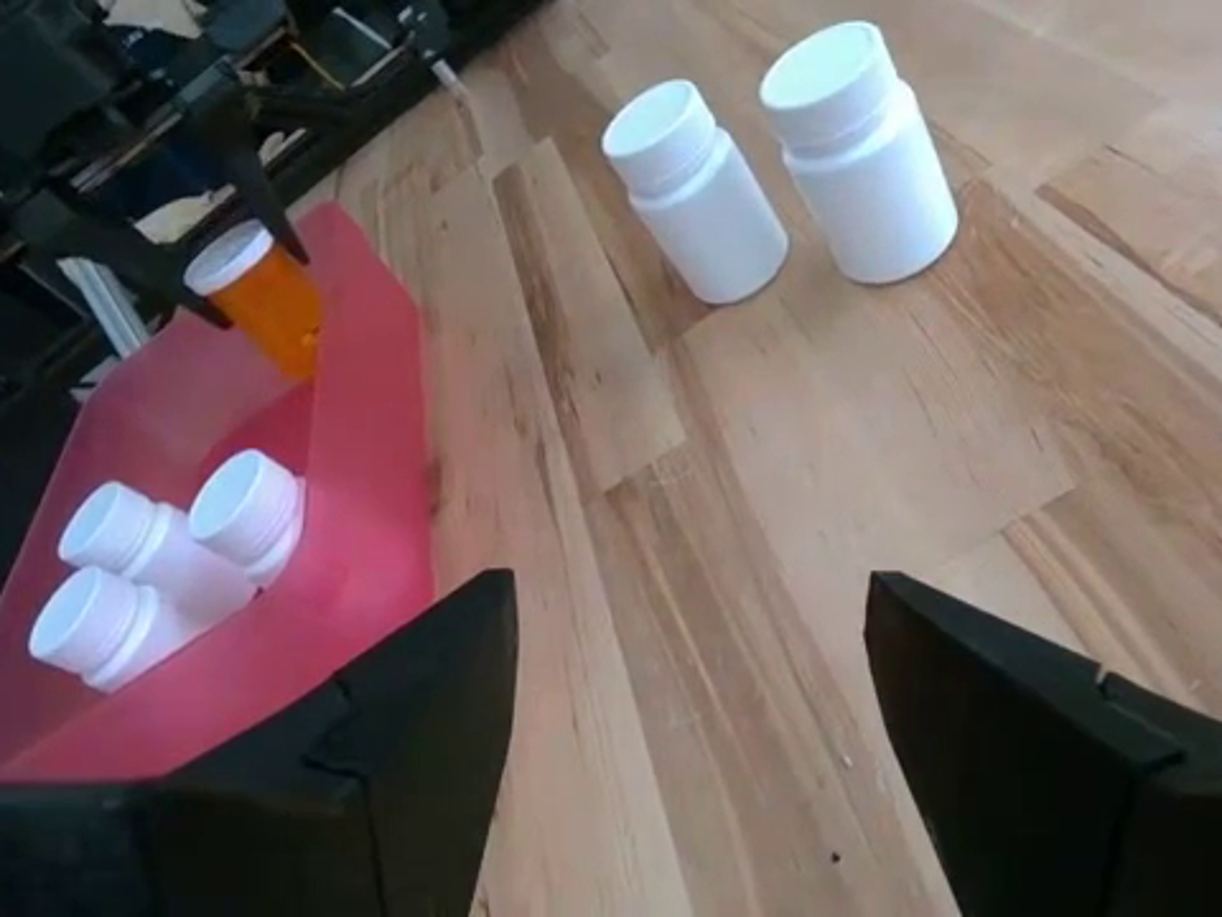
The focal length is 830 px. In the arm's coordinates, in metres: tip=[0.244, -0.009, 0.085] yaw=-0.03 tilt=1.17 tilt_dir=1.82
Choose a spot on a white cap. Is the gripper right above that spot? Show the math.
White cap: at (230, 255)
Where the gripper would land: (942, 815)
Gap right in the image ≈ -0.222 m
Gap up in the image ≈ 0.249 m
Image right, in the arm's axes = (cos(yaw), sin(yaw)) = (cos(-0.03), sin(-0.03)) = (1.000, -0.030)
Image up, in the arm's axes = (-sin(yaw), cos(yaw)) = (0.030, 1.000)
Move = gap right · image right + gap up · image up = -0.222 · (1.000, -0.030) + 0.249 · (0.030, 1.000) = (-0.215, 0.256) m
Goal = tip + move = (0.244, -0.009) + (-0.215, 0.256) = (0.029, 0.247) m
Length of the move = √((-0.215)² + 0.256²) = 0.334 m
Lined up (within 0.02 m)? 0.334 ≥ 0.02, so no
